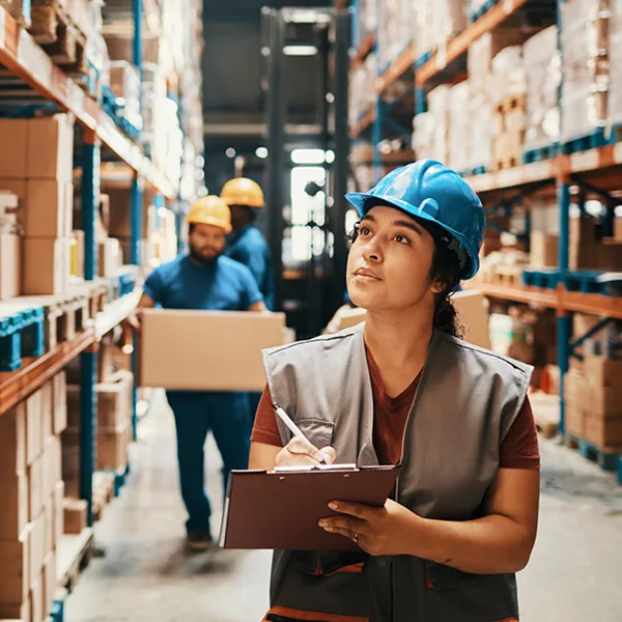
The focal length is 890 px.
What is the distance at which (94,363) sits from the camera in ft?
15.5

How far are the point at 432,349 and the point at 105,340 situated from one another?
4285 mm

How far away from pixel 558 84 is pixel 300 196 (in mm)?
8919

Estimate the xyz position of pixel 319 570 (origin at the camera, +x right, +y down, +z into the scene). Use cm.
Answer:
(2, 55, 187)

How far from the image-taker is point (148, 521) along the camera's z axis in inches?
208

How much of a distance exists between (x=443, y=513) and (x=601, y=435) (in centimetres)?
485

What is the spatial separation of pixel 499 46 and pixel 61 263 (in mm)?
5477

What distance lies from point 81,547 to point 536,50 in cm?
504

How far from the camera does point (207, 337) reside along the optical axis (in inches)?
183

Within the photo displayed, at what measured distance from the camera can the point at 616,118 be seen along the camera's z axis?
5.51 m

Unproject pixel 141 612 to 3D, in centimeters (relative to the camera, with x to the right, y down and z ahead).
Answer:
(-76, 135, 397)

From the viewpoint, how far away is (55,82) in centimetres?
335

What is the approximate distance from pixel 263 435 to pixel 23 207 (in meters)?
2.11

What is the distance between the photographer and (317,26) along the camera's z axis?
28.8ft

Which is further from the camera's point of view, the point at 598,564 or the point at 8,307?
the point at 598,564

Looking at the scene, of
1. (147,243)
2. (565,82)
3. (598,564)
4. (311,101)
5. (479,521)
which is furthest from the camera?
(311,101)

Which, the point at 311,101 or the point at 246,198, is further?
the point at 311,101

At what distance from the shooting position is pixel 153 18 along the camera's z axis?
24.5 ft

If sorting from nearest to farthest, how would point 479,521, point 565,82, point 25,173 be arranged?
point 479,521 < point 25,173 < point 565,82

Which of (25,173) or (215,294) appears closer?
(25,173)

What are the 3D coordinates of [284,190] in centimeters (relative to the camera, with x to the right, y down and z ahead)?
(-26, -120, 884)

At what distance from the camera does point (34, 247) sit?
357cm

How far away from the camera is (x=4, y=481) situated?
3143 mm
